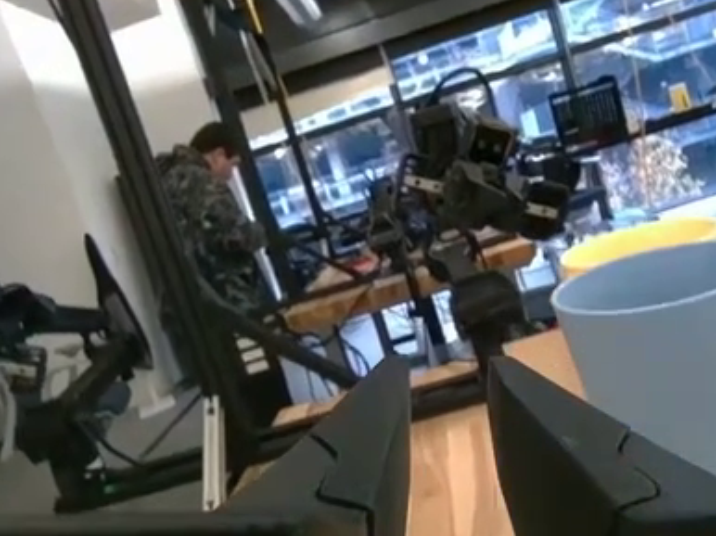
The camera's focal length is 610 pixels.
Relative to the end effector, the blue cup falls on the right.
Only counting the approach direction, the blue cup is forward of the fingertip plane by 3 inches.
